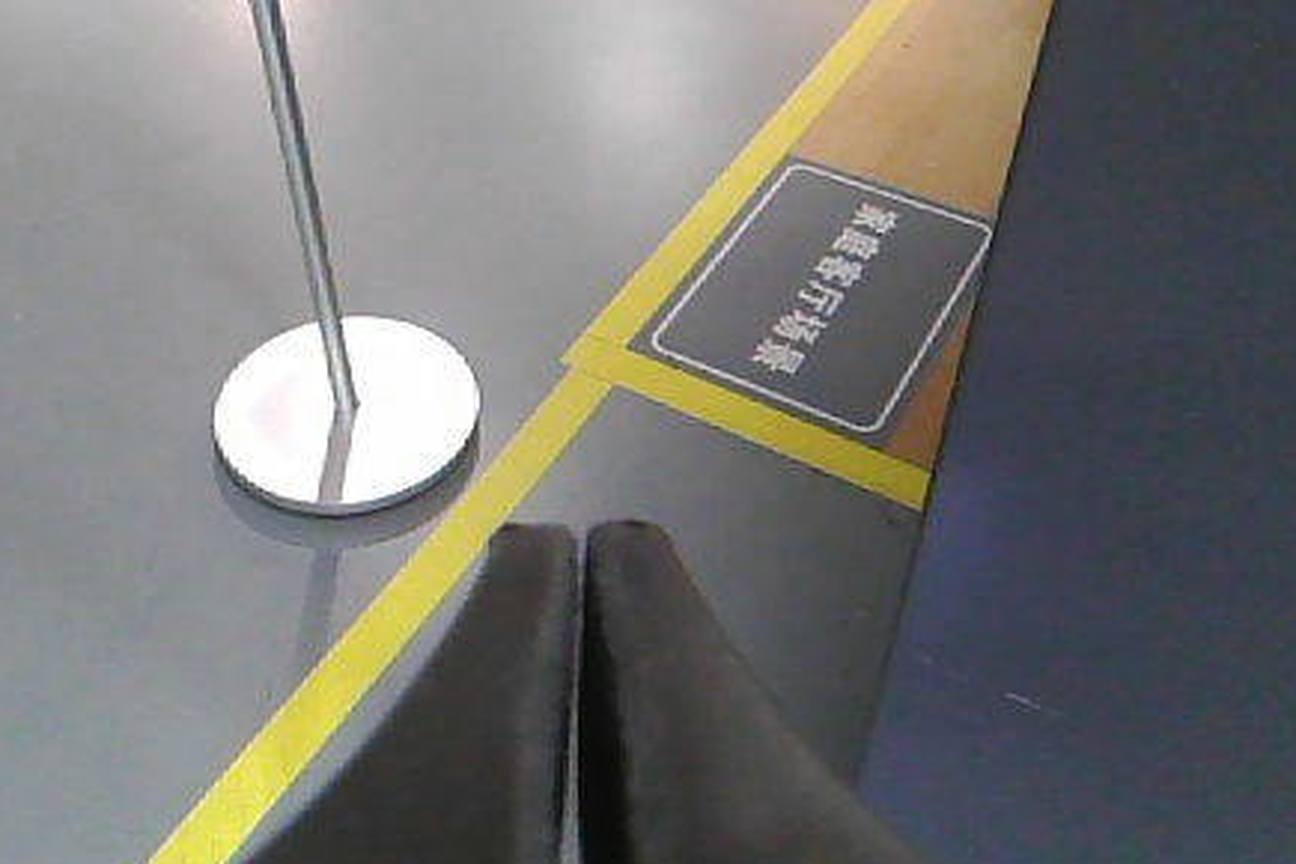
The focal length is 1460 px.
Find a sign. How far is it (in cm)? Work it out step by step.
Position in the image: (820, 296)
Endpoints: (716, 246), (942, 338)
Apparent size = √((942 − 716)² + (338 − 246)²) = 244 px
True size ≈ 29.9 cm
Distance from the camera = focal length × true size ÷ apparent size = 1460 × 29.9 ÷ 244 = 178.9 cm
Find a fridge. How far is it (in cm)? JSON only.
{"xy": [1273, 281], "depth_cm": 49.4}
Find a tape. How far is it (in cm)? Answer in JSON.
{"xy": [409, 609], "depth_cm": 140.7}
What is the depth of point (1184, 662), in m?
0.610
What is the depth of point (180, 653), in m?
1.368
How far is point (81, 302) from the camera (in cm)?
175.3
